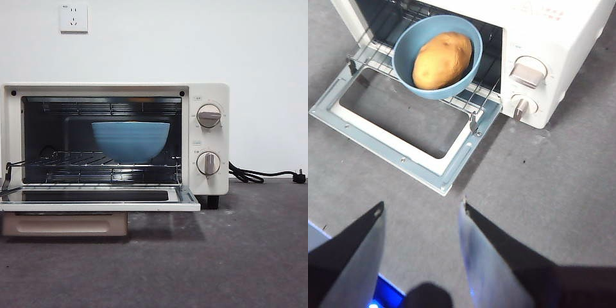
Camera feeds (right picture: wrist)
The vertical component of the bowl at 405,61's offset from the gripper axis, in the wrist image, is 45 millimeters up.
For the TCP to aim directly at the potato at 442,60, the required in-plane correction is 26 millimeters to the right and 49 millimeters up.
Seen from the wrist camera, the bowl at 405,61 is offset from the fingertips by 25 millimeters to the left.
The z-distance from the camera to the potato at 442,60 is 375 millimeters.
